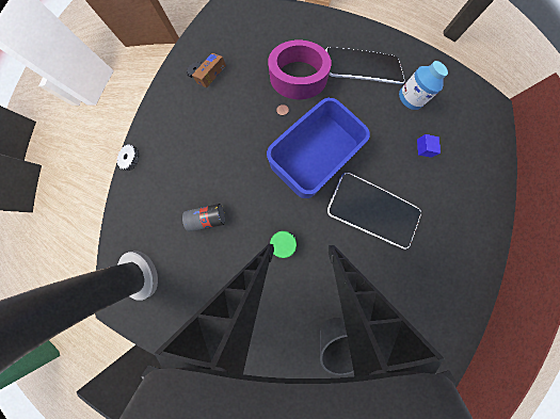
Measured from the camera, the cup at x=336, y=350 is 0.307 m away.
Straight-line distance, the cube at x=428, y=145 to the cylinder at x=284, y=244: 0.294 m.
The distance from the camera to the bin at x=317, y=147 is 0.351 m.
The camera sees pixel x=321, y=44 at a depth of 0.366 m.
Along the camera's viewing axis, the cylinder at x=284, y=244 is 0.321 m out.
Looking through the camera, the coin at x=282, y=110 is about 0.358 m away.
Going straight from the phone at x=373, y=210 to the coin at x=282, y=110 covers 0.227 m.
